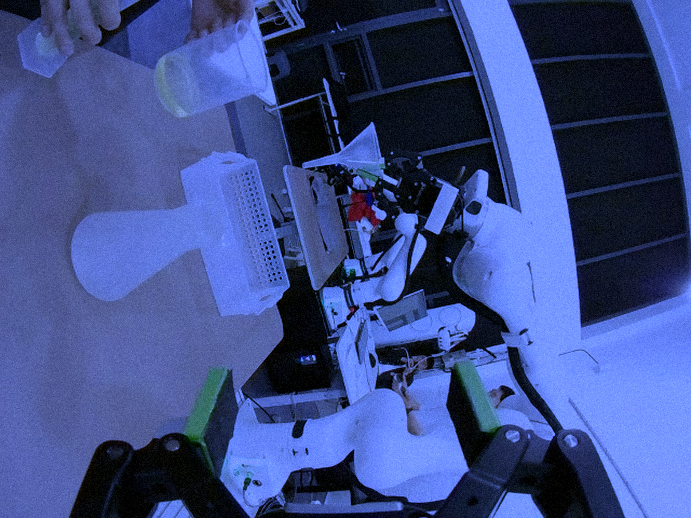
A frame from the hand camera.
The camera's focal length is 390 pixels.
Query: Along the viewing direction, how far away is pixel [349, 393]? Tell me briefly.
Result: Looks like 6.2 feet.
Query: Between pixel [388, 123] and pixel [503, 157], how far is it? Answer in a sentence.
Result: That's roughly 4.9 feet.
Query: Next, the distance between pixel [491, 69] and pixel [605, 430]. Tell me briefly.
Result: Looks like 13.3 feet.
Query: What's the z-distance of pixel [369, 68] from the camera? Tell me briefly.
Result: Approximately 14.9 feet.
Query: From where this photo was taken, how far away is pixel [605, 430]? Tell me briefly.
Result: Maybe 9.3 feet.
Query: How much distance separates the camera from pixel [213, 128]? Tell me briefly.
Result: Close to 2.6 feet.
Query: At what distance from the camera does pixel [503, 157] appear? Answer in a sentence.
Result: The depth is 13.9 feet.
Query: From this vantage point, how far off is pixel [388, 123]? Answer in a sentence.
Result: Its depth is about 15.3 feet.
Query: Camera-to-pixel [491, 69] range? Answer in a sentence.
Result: That's 13.0 feet.
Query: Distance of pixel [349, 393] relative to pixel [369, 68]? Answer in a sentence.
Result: My estimate is 13.5 feet.
